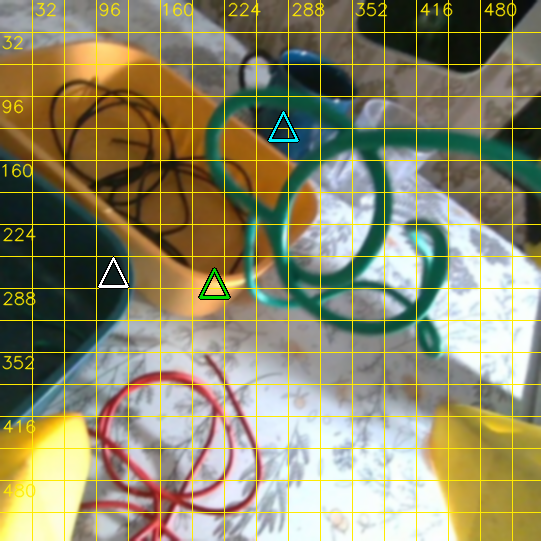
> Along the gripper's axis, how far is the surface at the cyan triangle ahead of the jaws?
40.1cm.
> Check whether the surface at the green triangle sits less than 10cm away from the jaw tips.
No.
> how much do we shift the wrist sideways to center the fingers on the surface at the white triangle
Left: 8.1cm.
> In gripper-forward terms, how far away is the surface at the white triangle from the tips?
15.7cm.
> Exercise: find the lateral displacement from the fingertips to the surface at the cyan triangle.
Right: 3.0cm.
